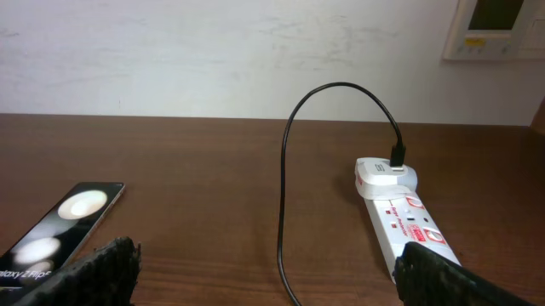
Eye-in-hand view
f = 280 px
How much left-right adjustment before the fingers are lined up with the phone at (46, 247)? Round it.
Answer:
25 centimeters left
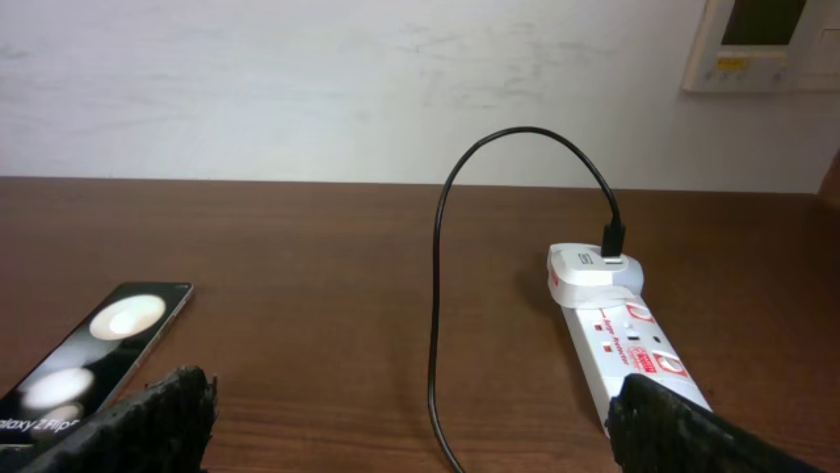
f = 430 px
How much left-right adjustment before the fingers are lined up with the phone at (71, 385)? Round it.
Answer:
25 centimeters left
